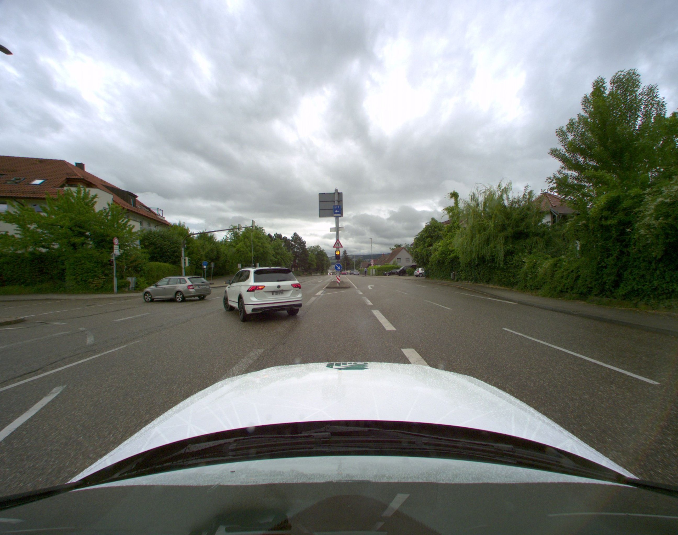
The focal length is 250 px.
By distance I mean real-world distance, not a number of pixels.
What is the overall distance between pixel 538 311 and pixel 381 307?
5.28m

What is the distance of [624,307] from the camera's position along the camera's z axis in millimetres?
8355

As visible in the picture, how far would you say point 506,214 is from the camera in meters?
16.5

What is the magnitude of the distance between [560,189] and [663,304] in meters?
5.07

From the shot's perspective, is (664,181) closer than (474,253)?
Yes

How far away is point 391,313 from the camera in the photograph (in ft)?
27.5

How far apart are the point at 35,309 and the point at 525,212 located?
27.7 metres

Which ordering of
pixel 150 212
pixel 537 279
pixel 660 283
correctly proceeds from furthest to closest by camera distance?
pixel 150 212 → pixel 537 279 → pixel 660 283

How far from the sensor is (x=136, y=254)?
23159 millimetres

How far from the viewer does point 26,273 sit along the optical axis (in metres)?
18.9

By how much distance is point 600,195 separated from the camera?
8.10 metres

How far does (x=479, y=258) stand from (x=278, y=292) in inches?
742

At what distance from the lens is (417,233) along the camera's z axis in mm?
34332

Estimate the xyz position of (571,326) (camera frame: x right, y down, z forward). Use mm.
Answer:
(5733, 1494, 6372)

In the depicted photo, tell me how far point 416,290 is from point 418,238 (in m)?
18.2

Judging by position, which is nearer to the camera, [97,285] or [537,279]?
[537,279]

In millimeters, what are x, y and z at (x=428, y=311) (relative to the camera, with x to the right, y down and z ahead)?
(2883, 1527, 8627)

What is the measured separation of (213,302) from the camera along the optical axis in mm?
13090

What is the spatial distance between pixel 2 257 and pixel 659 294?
3683 centimetres

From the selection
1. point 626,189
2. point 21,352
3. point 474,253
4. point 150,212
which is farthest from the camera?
point 150,212

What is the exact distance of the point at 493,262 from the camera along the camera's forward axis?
60.5 feet

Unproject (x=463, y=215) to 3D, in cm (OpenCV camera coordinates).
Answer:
(924, -388, 1965)

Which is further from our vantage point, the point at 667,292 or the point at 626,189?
the point at 626,189
